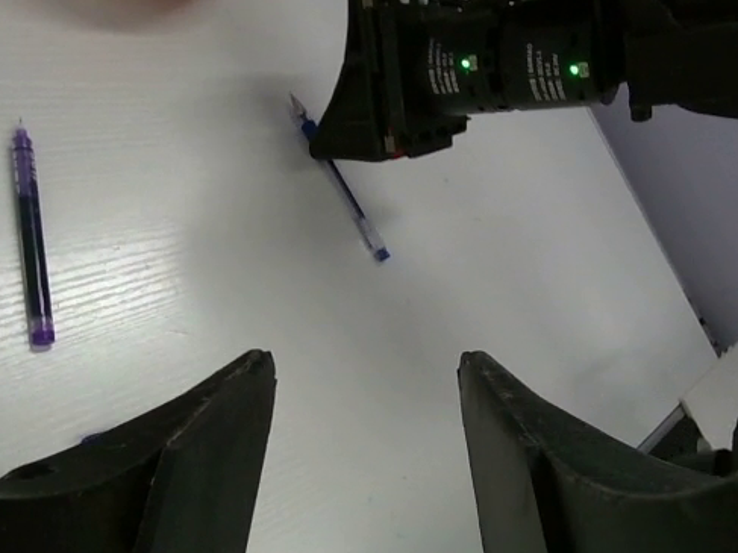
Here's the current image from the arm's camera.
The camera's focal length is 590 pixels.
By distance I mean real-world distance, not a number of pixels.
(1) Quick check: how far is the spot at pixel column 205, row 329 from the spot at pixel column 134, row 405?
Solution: about 5.6 cm
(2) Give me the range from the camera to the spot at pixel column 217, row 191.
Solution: about 36.8 cm
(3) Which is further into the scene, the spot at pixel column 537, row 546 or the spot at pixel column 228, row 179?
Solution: the spot at pixel column 228, row 179
